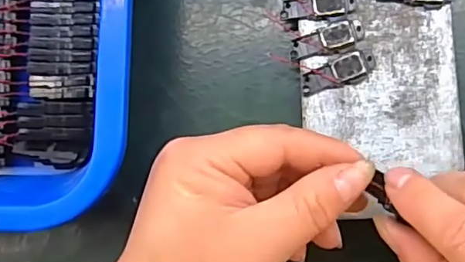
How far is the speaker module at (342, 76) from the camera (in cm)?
27.8
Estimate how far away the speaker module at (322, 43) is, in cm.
28.1
